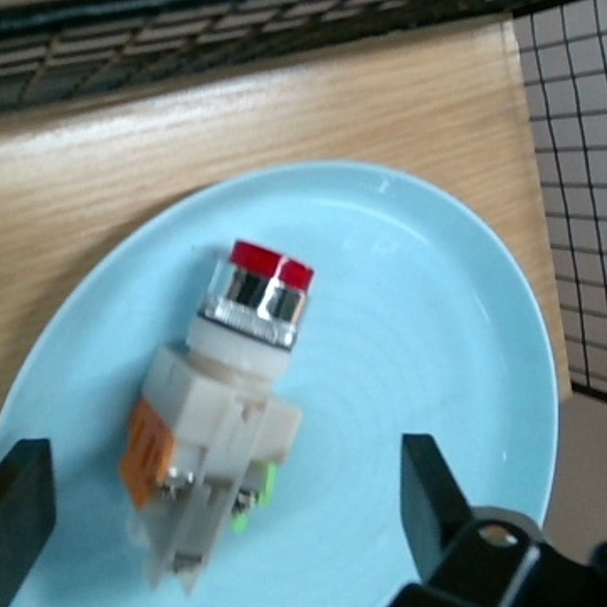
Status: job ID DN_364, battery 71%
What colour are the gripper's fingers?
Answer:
Black
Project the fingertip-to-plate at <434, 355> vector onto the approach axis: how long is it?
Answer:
54 mm
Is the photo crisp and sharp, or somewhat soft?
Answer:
It is somewhat soft and slightly blurry.
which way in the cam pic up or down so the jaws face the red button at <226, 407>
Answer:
up
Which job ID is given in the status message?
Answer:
DN_364
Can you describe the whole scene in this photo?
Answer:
A push-button switch with a red cap and a pale plastic body lies on a light blue plate. The plate rests on a surface with a wood-grain look, with dark wire mesh visible along the top and at the right. Black gripper fingers reach in from the lower left and lower right.
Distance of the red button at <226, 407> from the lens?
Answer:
155 mm
